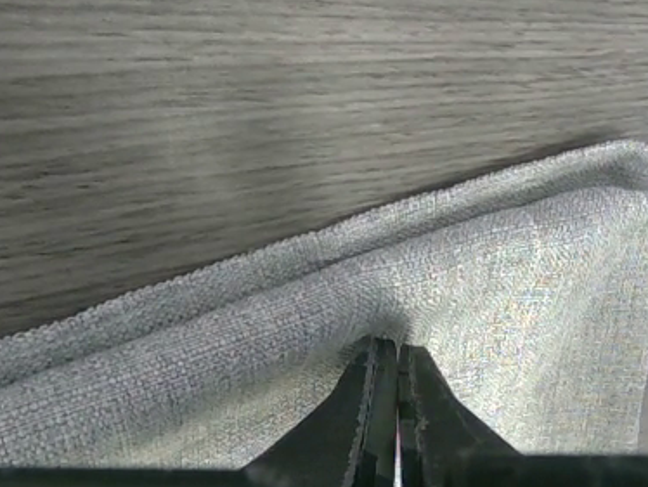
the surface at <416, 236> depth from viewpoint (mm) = 145
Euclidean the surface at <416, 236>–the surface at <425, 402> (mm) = 52
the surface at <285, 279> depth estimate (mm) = 134
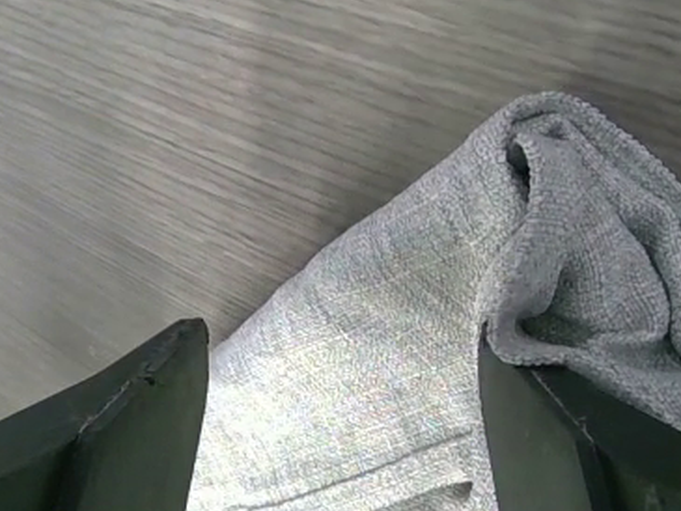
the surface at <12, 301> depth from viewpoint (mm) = 293
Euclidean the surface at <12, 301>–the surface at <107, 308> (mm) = 65
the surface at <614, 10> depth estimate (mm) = 118
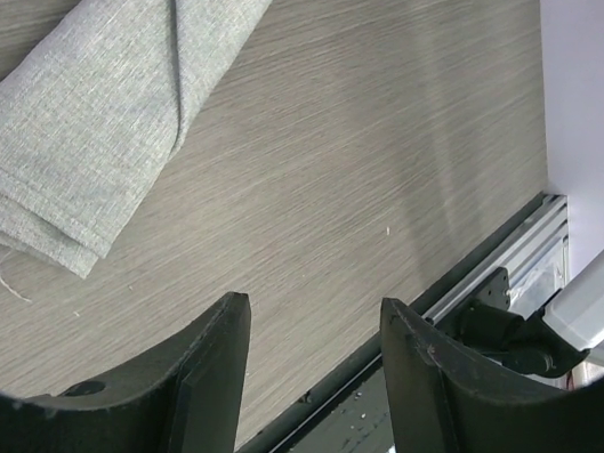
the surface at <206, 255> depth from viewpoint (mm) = 327
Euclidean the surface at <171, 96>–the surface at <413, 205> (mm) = 282
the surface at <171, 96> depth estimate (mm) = 272
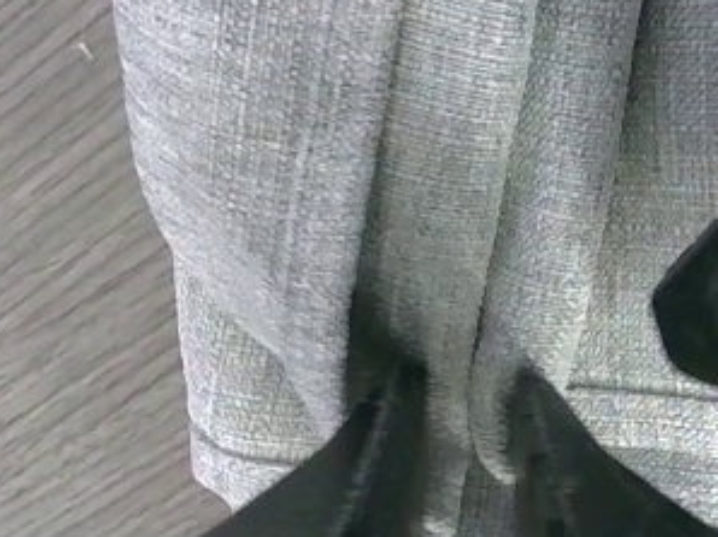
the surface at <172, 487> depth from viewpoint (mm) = 188
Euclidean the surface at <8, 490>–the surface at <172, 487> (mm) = 34
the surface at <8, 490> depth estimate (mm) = 196
